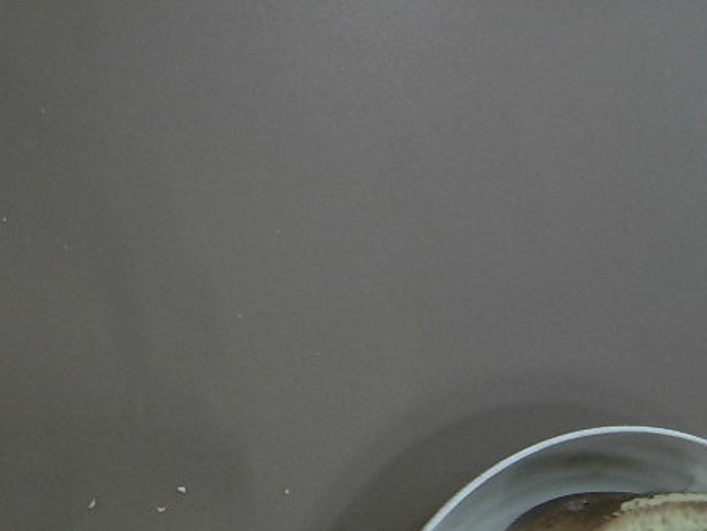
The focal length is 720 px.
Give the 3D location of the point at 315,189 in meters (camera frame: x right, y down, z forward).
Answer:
(-0.011, -0.022, 0.213)

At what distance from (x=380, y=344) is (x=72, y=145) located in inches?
4.06

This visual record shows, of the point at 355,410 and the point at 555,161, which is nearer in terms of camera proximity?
the point at 355,410

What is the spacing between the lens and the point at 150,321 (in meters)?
0.196

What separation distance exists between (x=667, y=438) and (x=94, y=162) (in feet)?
0.588

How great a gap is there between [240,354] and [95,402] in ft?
0.132

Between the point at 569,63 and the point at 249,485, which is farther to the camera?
the point at 569,63

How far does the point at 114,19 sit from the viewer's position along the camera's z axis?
206 mm

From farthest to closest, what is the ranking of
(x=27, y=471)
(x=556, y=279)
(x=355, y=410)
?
(x=556, y=279) > (x=355, y=410) > (x=27, y=471)

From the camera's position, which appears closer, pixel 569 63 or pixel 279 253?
pixel 279 253

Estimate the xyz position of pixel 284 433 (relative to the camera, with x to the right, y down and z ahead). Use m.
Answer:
(-0.019, 0.047, 0.200)

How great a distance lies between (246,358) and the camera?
20.1 cm

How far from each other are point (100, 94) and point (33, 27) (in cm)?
2.6

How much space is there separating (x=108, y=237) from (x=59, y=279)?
0.017 m

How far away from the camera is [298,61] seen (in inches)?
8.60

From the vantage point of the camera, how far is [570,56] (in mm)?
243

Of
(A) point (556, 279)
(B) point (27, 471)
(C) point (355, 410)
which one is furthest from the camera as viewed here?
(A) point (556, 279)

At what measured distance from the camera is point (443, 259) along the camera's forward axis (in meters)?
0.220

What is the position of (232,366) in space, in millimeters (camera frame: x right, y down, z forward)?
(-34, 28, 199)

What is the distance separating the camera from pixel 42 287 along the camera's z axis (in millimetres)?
190

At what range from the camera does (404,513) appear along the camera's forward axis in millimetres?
205

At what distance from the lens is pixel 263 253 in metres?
0.206

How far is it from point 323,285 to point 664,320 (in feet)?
0.368
